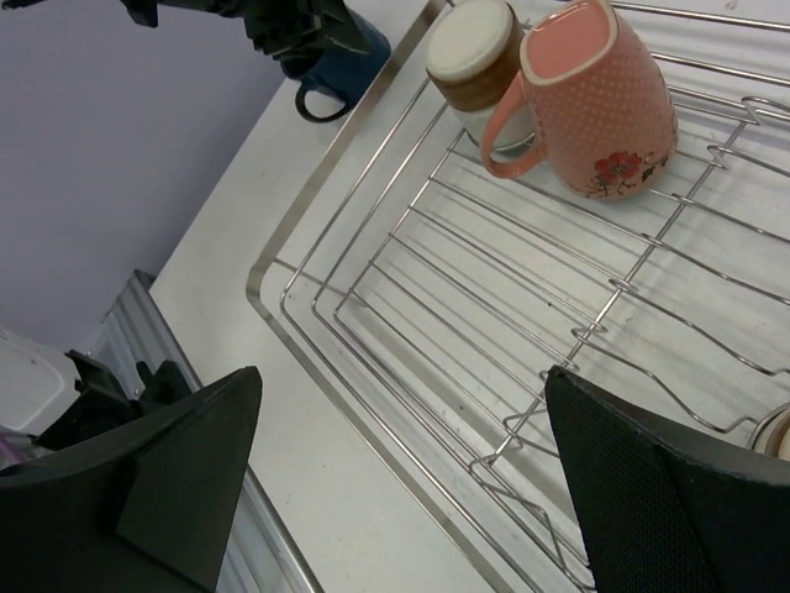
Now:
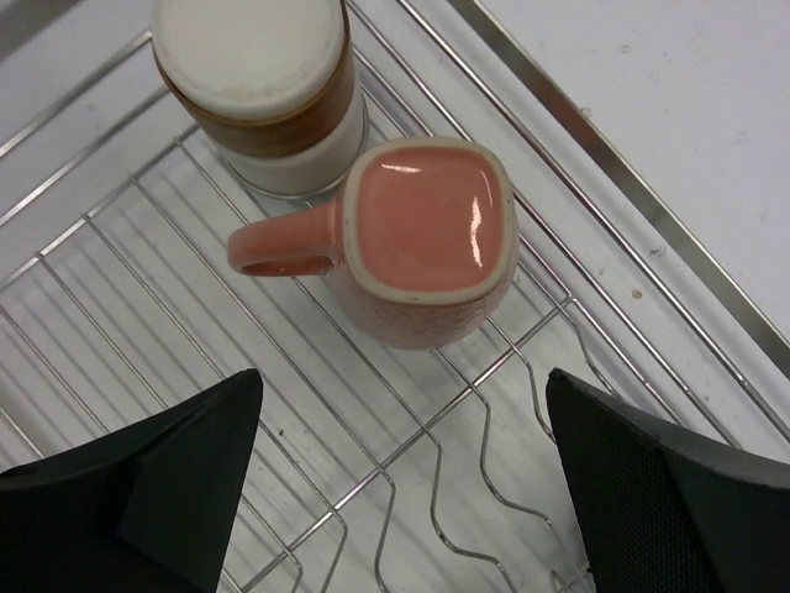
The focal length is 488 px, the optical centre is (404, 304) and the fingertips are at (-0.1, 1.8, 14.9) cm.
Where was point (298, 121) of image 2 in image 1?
[496, 67]
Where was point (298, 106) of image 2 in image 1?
[494, 55]
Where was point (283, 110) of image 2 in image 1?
[487, 60]
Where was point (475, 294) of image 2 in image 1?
[602, 55]
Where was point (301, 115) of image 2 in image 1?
[497, 61]
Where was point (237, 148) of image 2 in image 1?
[473, 104]
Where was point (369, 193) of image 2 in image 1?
[532, 46]
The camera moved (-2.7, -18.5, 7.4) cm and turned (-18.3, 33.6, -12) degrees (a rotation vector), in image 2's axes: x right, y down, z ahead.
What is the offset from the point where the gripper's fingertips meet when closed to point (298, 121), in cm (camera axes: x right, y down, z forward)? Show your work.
Match in image 1: (496, 67)
Lens distortion: small
Without the rotation = (496, 67) rotated by (18.3, -33.6, 12) degrees = (268, -187)
Disparity in y = -187 − 121 = -308 px
Pixels from centre = -187 − 304 = -491 px
Depth = (focal length × move down − pixels from centre × move ahead) / disparity = (488 × (-18.5) − (-491) × 7.4) / (-308) = (-9028 − (-3633.4)) / (-308) = -5394.6 / (-308) = 17.5 cm
Right of the camera = (x − centre x) × depth / focal length = (298 − 404) × 17.5 / 488 = -3.8 cm
Down from the camera = (y − centre y) × depth / focal length = (121 − 304) × 17.5 / 488 = -6.6 cm
Offset = (right, down, depth) − fingertips = (-3.8, -6.6, 17.5) − (-0.1, 1.8, 14.9) = (-3.7, -8.4, 2.6) cm
Between the fingers? no
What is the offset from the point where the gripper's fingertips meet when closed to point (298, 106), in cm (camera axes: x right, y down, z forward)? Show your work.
Match in image 1: (494, 55)
Lens distortion: small
Without the rotation = (494, 55) rotated by (18.3, -33.6, 12) degrees = (269, -207)
Disparity in y = -207 − 106 = -313 px
Pixels from centre = -207 − 304 = -511 px
Depth = (focal length × move down − pixels from centre × move ahead) / disparity = (488 × (-18.5) − (-511) × 7.4) / (-313) = (-9028 − (-3781.4)) / (-313) = -5246.6 / (-313) = 16.8 cm
Right of the camera = (x − centre x) × depth / focal length = (298 − 404) × 16.8 / 488 = -3.6 cm
Down from the camera = (y − centre y) × depth / focal length = (106 − 304) × 16.8 / 488 = -6.8 cm
Offset = (right, down, depth) − fingertips = (-3.6, -6.8, 16.8) − (-0.1, 1.8, 14.9) = (-3.5, -8.6, 1.9) cm
Between the fingers? no
